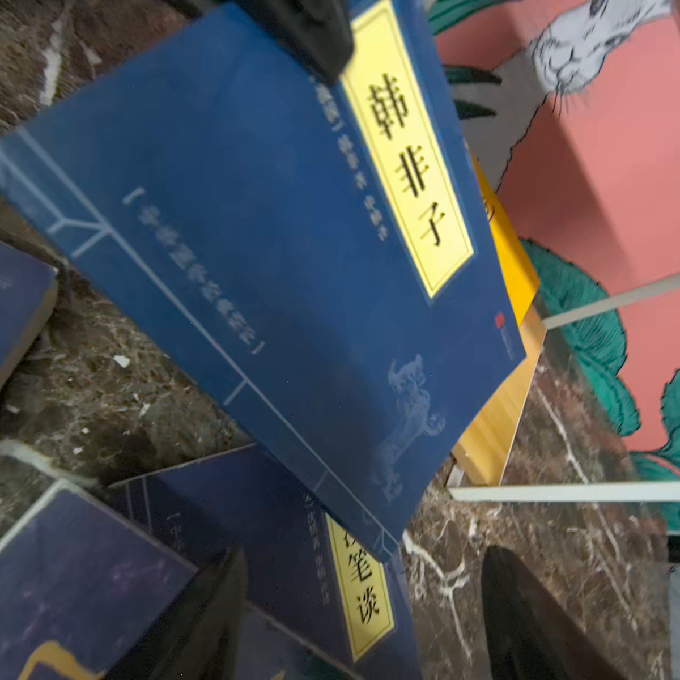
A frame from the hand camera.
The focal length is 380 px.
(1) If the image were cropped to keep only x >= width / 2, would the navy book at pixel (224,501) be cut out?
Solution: yes
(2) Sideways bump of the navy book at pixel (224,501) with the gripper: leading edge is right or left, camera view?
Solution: left
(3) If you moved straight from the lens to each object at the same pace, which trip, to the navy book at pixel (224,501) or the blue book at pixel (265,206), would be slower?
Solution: the navy book
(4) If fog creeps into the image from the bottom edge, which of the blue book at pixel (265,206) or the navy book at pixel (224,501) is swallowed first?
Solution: the navy book
